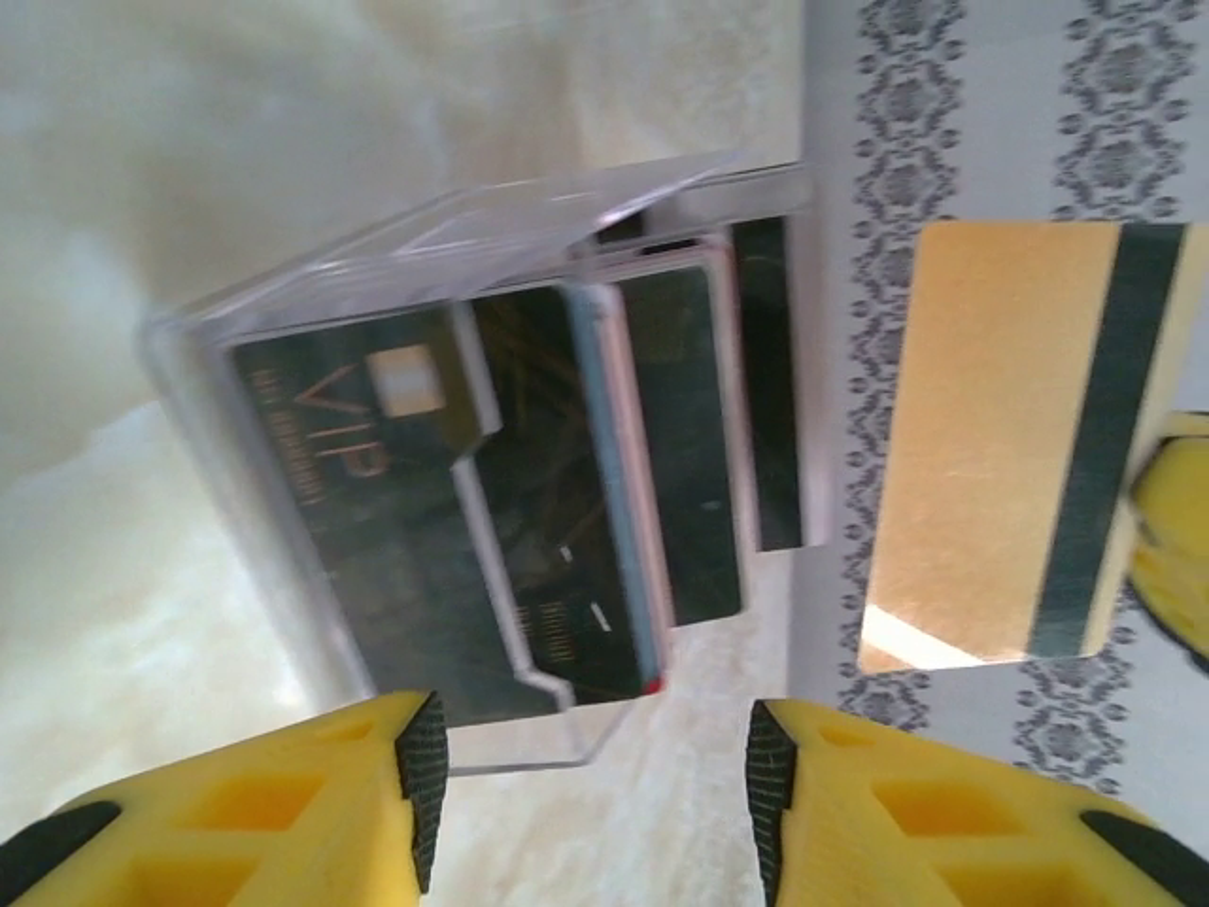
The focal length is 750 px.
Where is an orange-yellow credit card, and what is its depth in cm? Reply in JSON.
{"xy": [1002, 435], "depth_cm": 13.5}
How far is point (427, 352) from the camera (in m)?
0.112
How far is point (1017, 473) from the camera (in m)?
0.138
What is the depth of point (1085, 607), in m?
0.148
